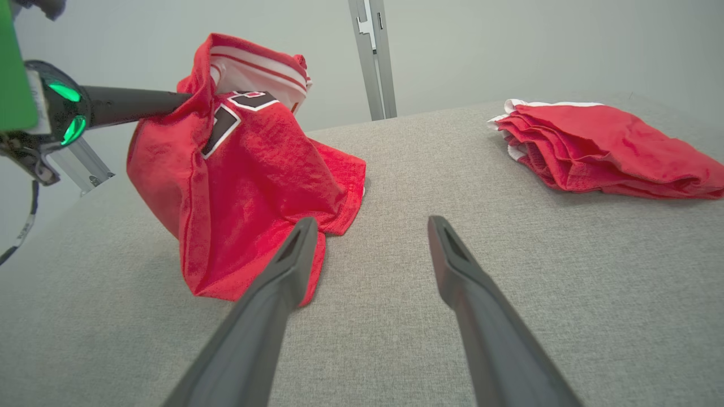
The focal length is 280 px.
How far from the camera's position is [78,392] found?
227mm

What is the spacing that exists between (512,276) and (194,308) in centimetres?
27.8

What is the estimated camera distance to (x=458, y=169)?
0.32 meters

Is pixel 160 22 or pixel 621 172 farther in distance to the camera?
pixel 160 22

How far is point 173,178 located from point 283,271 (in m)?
0.16

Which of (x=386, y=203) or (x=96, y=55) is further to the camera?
(x=96, y=55)

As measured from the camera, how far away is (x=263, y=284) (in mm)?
77

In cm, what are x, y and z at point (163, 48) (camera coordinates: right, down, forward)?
(-52.9, -41.0, 72.5)

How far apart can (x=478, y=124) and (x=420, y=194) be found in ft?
0.60

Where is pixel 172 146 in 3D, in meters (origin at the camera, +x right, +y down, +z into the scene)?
(-0.132, -0.039, 0.193)

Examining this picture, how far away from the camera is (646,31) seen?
0.62 meters

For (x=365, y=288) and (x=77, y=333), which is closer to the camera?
(x=365, y=288)

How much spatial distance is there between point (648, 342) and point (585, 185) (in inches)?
4.97

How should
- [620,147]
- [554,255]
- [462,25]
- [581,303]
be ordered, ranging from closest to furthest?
[581,303], [554,255], [620,147], [462,25]

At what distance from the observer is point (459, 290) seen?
7.9 centimetres

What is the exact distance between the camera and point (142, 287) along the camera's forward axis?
11.30 inches

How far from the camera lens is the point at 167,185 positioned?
194 millimetres

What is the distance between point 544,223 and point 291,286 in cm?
24.6

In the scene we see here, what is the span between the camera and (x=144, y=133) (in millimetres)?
194

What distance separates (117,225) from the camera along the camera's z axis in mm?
387

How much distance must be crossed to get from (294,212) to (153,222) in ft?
0.79

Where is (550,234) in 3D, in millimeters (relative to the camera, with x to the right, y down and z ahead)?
(162, 28, 236)

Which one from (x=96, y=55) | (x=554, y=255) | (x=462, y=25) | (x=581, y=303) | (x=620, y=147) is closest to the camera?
(x=581, y=303)
